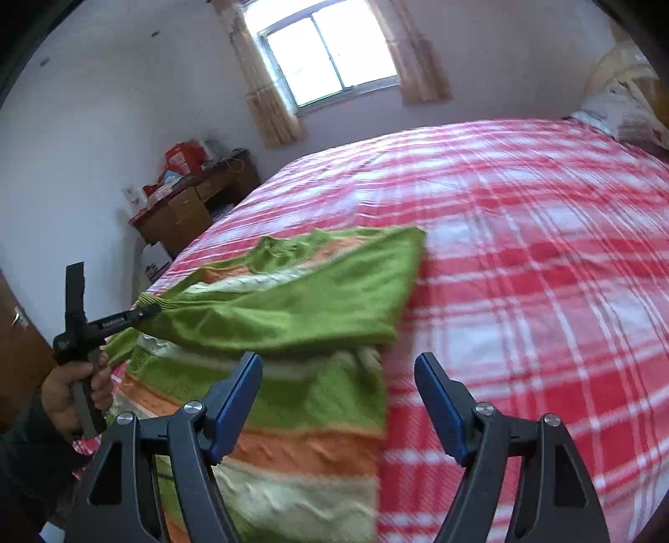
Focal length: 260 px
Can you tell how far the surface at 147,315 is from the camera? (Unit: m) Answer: In this image, the depth of the surface at 147,315 is roughly 0.258 meters.
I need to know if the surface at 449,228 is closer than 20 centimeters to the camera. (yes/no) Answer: No
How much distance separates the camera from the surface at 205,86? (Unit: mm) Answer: Along the camera's viewing axis, the surface at 205,86 is 1681 millimeters out.
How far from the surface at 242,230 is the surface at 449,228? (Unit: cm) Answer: The segment joining the surface at 449,228 and the surface at 242,230 has a length of 45.9 centimeters.
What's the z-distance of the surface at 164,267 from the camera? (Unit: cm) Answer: The surface at 164,267 is at a depth of 167.2 centimeters.
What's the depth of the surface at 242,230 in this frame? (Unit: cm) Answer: The depth of the surface at 242,230 is 56.8 centimeters.
